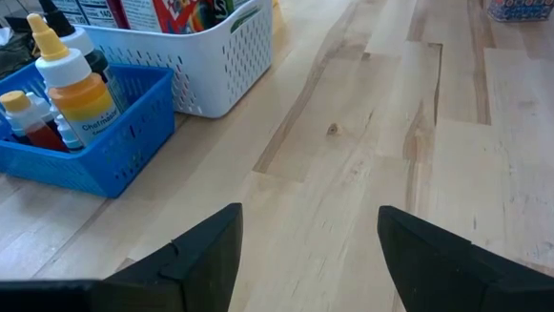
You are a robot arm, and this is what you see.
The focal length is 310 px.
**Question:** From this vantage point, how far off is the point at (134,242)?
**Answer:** Roughly 206mm from the viewpoint.

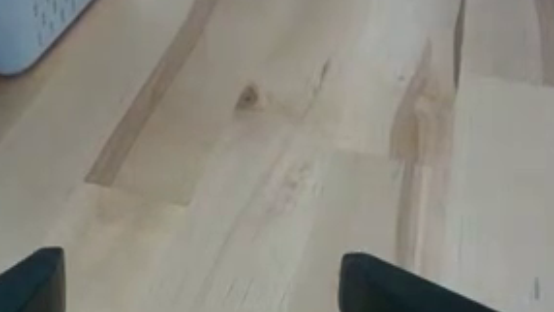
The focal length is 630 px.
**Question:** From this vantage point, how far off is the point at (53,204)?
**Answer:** Roughly 225mm from the viewpoint.

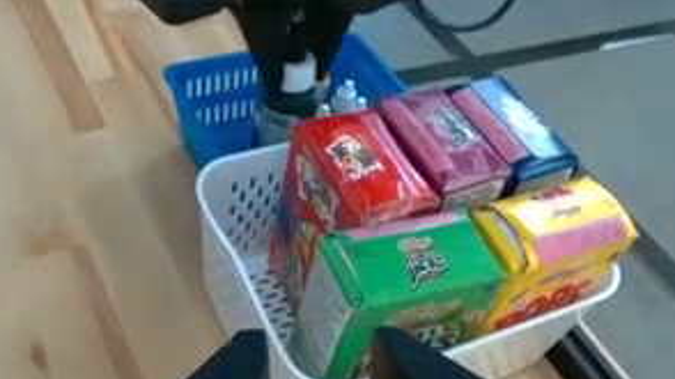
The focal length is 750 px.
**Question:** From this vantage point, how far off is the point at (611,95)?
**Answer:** Roughly 2196mm from the viewpoint.

